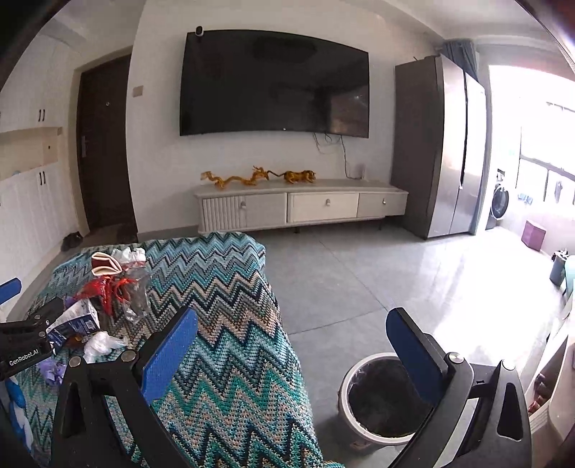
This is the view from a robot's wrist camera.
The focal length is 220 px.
d(the surface at (445, 262), the bin located at (377, 400)) (cm): 141
estimated depth of the surface at (286, 169) (cm): 176
d(the surface at (418, 351), the surface at (407, 134)) (cm): 229
d(the surface at (286, 169), the surface at (366, 139)) (cm): 86
straight-line distance the surface at (238, 187) to the surface at (202, 369) (cm): 143
the surface at (418, 351)/the bin located at (377, 400) farther from lens: bin located at (377, 400)
